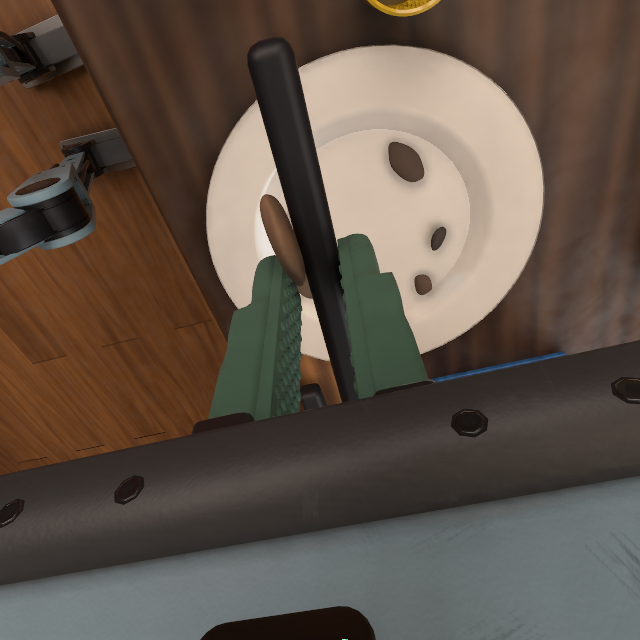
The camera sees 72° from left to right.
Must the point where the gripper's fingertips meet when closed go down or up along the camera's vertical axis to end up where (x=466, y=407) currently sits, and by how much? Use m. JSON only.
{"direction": "down", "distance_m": 0.030}

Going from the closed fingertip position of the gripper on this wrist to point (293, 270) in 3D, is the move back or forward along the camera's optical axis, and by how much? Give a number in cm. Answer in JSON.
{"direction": "back", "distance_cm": 2.1}

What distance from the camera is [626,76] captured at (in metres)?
0.296

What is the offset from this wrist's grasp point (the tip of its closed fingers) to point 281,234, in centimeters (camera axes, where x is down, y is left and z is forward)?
(-0.7, 1.0, -2.8)

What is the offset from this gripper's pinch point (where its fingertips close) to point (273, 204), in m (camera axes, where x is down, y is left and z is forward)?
(-0.016, 0.013, -0.026)

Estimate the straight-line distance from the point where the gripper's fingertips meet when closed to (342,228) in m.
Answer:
0.208

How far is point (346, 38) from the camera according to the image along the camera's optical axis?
279mm

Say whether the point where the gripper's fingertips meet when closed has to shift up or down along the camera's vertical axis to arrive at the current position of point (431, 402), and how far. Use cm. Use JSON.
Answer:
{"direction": "down", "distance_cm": 2.9}

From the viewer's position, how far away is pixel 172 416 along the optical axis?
5.349 feet

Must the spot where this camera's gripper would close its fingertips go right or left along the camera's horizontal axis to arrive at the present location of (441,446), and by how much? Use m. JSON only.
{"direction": "right", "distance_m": 0.016}

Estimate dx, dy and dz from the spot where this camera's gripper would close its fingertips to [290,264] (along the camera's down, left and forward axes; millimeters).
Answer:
(1, 8, -23)

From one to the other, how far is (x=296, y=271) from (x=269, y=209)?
0.78 inches

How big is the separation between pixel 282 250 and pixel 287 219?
0.010 metres

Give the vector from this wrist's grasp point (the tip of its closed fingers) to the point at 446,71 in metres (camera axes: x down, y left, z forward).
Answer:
(-0.140, -0.081, 0.125)

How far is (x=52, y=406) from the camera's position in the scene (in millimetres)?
1584

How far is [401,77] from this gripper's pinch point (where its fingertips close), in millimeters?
194

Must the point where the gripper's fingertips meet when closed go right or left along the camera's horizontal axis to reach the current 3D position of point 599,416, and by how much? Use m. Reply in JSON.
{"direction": "right", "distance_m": 0.035}

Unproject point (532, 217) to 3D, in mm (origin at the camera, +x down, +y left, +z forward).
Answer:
(-79, -164, 336)

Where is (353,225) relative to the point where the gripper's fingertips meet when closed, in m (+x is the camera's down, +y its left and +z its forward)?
(-0.058, -0.027, 0.198)
